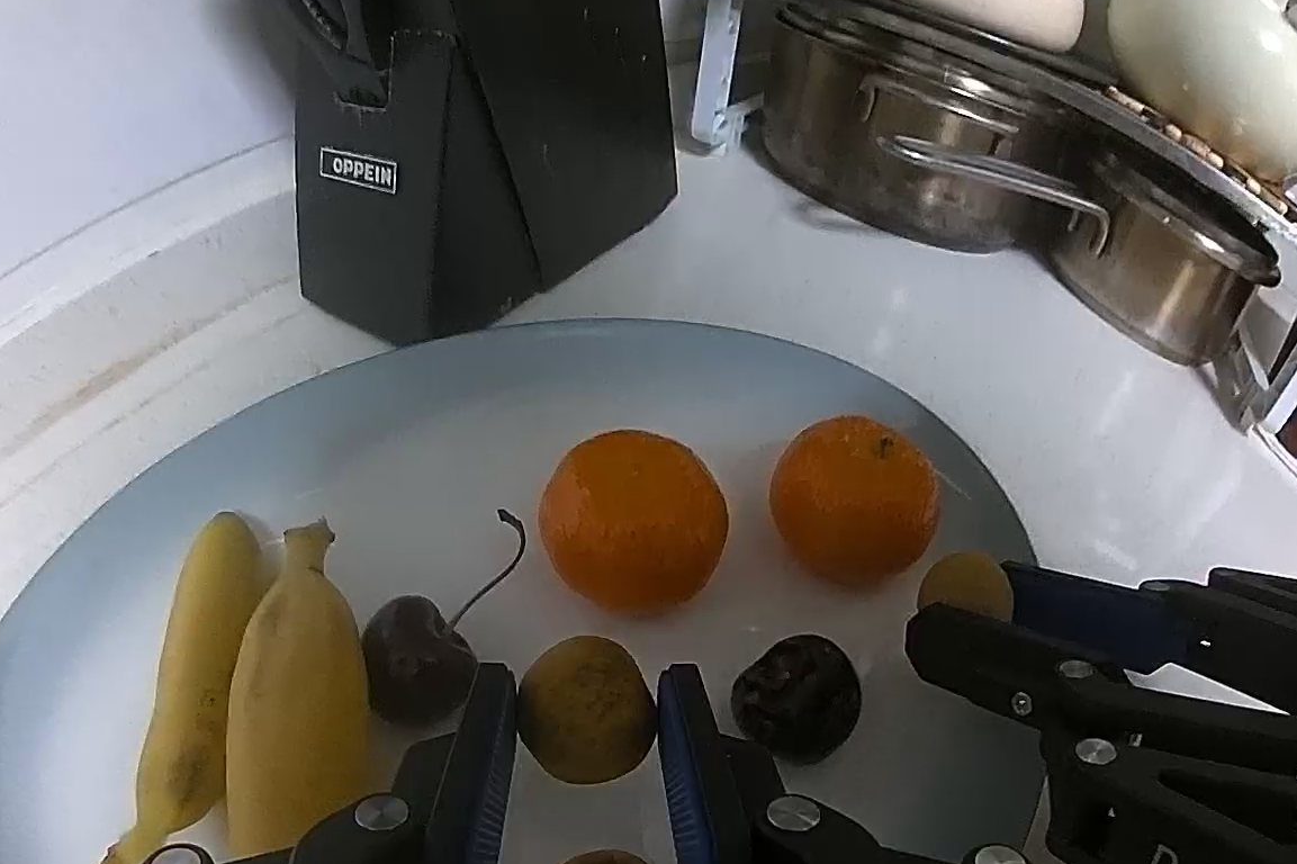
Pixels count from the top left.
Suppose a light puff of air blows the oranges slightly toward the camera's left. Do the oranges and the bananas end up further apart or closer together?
closer together
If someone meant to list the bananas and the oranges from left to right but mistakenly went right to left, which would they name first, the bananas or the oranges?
the oranges
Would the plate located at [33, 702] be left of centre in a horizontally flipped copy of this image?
no
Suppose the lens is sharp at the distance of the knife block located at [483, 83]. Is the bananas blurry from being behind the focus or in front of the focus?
in front of the focus
